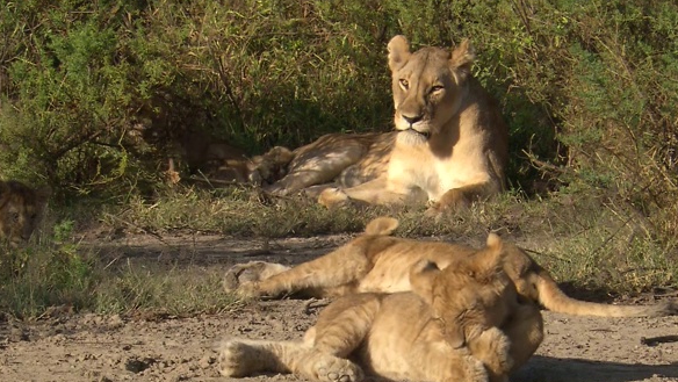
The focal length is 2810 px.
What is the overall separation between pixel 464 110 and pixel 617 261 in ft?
18.4

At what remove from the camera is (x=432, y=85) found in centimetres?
1955

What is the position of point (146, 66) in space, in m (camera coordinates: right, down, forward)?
(-1.30, -0.84, 19.04)

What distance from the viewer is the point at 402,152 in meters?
20.2

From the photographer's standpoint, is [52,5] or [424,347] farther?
[52,5]

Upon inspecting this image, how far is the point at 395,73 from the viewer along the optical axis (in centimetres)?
1986

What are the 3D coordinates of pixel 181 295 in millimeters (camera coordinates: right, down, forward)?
(-747, 496, 13340)

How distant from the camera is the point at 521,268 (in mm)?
11393

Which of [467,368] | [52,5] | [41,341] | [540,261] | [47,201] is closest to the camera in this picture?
[467,368]

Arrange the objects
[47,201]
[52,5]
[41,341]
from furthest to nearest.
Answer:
[52,5]
[47,201]
[41,341]

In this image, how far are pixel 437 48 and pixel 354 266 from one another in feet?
23.1

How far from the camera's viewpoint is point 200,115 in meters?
20.8

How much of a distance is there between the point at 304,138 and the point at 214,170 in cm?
203

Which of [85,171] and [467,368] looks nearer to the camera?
[467,368]

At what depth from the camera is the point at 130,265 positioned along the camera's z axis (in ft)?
48.3

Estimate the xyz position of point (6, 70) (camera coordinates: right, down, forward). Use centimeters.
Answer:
(-239, -87, 2015)

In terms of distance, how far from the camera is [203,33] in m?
21.6

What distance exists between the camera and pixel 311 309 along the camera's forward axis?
13.3 m

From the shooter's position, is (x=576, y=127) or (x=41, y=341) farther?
(x=576, y=127)

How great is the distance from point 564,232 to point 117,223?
2825mm

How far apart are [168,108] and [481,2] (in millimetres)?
2881

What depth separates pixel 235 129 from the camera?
2145 cm

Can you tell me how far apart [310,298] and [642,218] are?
2.34 meters
